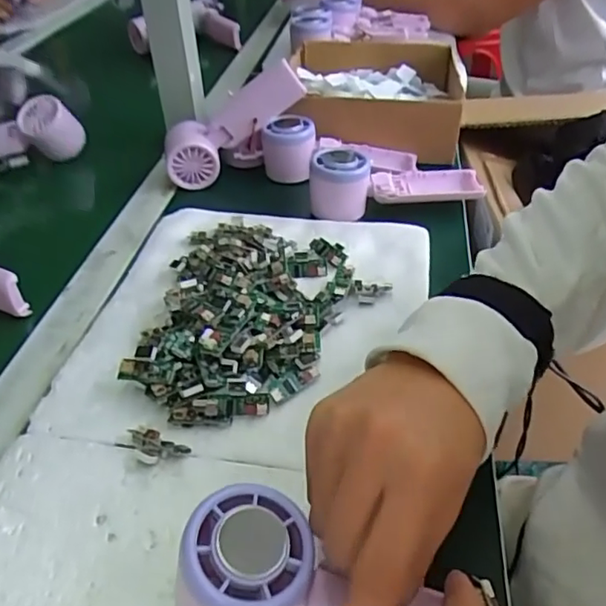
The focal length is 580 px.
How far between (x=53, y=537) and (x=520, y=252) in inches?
11.73

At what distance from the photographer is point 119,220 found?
55.9 centimetres

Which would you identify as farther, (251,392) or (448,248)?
(448,248)

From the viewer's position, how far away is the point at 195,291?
42.7 centimetres

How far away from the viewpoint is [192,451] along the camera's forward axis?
34.9 centimetres

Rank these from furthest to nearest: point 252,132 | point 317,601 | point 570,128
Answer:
point 570,128
point 252,132
point 317,601

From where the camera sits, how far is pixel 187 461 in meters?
0.344

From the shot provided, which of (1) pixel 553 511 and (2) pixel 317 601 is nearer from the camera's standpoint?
(2) pixel 317 601

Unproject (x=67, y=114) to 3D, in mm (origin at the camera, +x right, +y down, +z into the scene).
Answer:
(-255, -204, 631)

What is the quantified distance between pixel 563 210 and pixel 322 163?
9.64 inches

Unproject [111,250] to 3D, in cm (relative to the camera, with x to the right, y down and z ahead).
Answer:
(-17.3, -4.7, 52.6)

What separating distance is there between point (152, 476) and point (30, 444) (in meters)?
0.081

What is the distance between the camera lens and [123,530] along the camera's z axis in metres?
0.312

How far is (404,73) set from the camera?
729 millimetres

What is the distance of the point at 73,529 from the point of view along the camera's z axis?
31.2 centimetres

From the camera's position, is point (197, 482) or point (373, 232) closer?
point (197, 482)

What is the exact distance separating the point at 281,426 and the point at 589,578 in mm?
189

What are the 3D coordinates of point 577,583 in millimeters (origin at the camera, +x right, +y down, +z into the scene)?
(151, 154, 320)

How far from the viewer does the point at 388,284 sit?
459mm

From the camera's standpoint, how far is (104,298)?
47.3 cm

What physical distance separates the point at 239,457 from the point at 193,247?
0.721ft

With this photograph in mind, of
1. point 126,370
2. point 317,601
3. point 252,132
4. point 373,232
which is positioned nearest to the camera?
point 317,601

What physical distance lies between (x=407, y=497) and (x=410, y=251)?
29.8 centimetres
